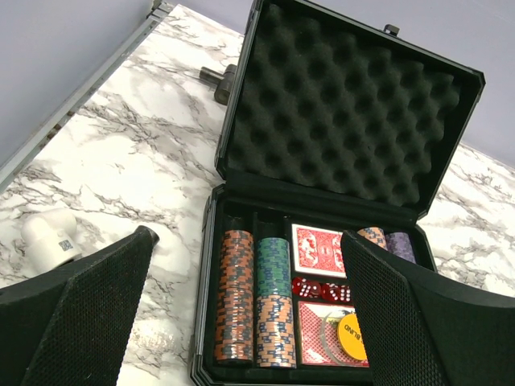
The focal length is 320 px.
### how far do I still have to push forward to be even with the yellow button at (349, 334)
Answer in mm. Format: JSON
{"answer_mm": 24}

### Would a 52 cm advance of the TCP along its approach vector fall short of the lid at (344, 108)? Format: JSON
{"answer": false}

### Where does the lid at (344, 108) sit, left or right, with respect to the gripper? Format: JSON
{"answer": "right"}

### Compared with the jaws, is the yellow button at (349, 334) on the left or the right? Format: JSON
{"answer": "right"}

